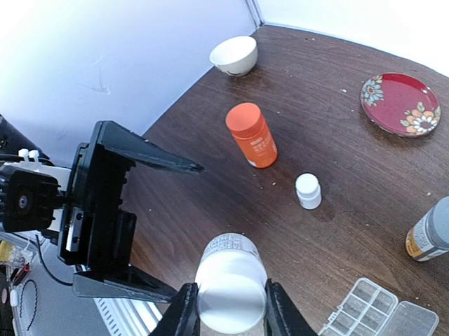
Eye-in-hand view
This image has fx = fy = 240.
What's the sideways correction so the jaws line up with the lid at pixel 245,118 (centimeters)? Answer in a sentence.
In the left-right direction, the lid at pixel 245,118 is displaced from the claw by 2.2 centimeters right.

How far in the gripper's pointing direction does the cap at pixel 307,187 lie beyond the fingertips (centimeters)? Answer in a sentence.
Only counting the approach direction, the cap at pixel 307,187 is forward of the fingertip plane by 19.5 centimeters.

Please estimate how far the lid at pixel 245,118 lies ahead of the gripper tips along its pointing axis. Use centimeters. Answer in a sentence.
Depth-wise, along the approach, the lid at pixel 245,118 lies in front of the fingers by 26.2 centimeters.

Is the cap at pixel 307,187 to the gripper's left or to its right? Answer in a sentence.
In the photo, the cap at pixel 307,187 is found to the right of the gripper.

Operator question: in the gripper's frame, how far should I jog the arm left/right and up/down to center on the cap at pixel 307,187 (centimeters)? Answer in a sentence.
The in-plane displacement from the gripper axis to the cap at pixel 307,187 amounts to 10.0 centimeters right and 5.5 centimeters down.

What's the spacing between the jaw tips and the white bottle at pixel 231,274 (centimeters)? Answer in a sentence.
Measured at the fingertips, my distance to the white bottle at pixel 231,274 is 1.7 centimeters.

